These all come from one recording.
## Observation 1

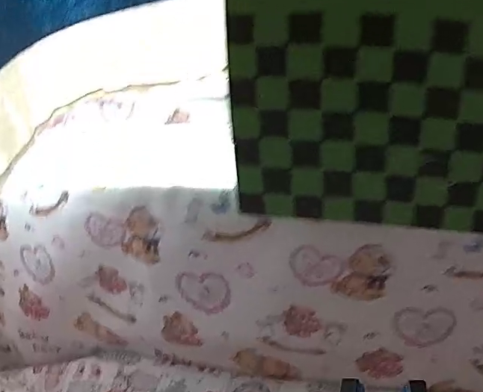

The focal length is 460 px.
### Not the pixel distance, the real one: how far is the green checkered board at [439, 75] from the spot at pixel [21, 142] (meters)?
0.184 meters.

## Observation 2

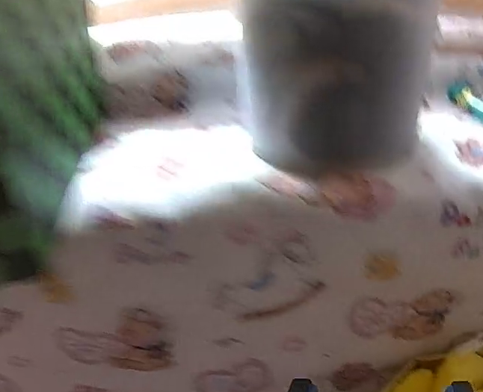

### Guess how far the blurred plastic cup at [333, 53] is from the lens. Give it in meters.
0.155 meters.

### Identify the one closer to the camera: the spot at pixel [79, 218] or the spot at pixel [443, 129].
The spot at pixel [79, 218].

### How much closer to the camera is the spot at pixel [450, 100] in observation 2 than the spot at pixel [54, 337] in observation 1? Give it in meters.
0.102 meters.

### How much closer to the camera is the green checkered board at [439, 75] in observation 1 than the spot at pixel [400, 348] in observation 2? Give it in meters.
0.053 meters.

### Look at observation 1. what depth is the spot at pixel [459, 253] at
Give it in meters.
0.210 meters.

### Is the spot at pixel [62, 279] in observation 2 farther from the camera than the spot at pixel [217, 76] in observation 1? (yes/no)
No.

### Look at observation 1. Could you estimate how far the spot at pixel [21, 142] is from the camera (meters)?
0.203 meters.

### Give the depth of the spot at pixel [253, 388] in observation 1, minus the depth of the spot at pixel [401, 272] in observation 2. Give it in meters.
0.109 meters.

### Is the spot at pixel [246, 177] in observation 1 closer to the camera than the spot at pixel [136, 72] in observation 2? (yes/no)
Yes.

